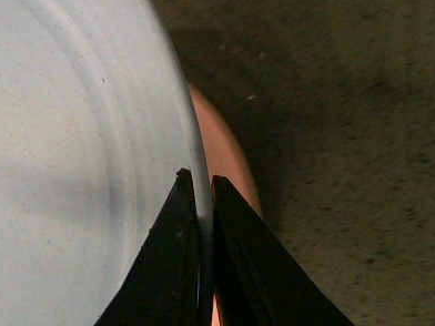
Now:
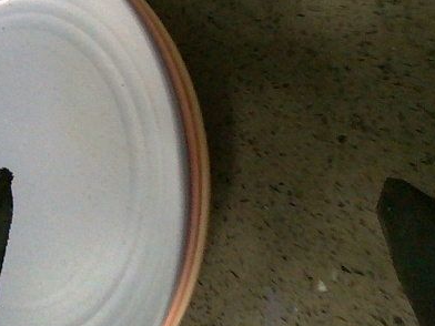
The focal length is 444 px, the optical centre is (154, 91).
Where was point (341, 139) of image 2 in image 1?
[370, 262]
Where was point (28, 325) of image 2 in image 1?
out of view
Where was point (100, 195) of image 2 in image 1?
hidden
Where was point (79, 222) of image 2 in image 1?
hidden
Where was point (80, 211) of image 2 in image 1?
hidden
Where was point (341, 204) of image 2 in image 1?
[365, 315]
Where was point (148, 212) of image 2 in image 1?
hidden
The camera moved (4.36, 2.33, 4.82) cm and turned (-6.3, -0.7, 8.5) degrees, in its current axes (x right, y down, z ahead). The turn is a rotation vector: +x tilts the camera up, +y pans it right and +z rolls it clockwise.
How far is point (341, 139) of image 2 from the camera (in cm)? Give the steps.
Same point in image 1: (370, 262)
Lens distortion: small
Corrected for the turn = (370, 262) rotated by (6.3, 0.7, -8.5) degrees = (389, 176)
Disparity in x = 389 - 341 = 48 px
Pixels from centre = 389 - 154 = 235 px
Depth = (focal length × move right - pixels from centre × move ahead) / disparity = (444 × 4.36 - 235 × 4.82) / 48 = (1935.84 - 1132.7) / 48 = 803.14 / 48 = 16.7 cm
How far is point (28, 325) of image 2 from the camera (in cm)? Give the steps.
Same point in image 1: out of view, so can't triangulate
Estimated depth ≈ 20.9 cm
